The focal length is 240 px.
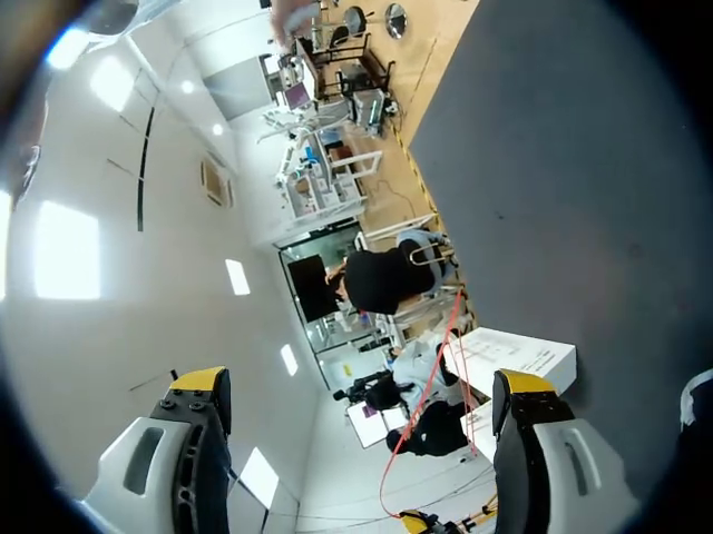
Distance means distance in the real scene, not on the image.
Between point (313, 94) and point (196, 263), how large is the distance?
2.27 meters

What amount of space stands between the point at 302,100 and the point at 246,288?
10.283 ft

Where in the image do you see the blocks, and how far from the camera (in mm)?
(519,355), 288 mm

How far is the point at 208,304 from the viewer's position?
2382 millimetres

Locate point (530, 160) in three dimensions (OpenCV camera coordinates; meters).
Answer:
(0.216, -0.142, 0.218)

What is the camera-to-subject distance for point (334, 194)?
4.43 meters

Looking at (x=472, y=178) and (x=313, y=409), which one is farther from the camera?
(x=313, y=409)

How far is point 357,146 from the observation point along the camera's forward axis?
3635mm

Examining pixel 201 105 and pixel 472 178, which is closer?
pixel 472 178

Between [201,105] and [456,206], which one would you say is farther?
[201,105]

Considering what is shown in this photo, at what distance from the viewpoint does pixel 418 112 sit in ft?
5.24

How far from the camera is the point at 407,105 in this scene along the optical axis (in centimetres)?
168.3

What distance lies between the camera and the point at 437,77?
113.9 cm

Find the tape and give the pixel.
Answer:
[421,407]

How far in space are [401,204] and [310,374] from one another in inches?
197.08

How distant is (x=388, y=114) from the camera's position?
202.2cm

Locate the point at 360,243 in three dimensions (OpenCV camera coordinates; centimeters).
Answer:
(-1.8, -25.8, 209.8)

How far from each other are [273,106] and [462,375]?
6.28 meters

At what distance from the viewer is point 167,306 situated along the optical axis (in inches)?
62.57
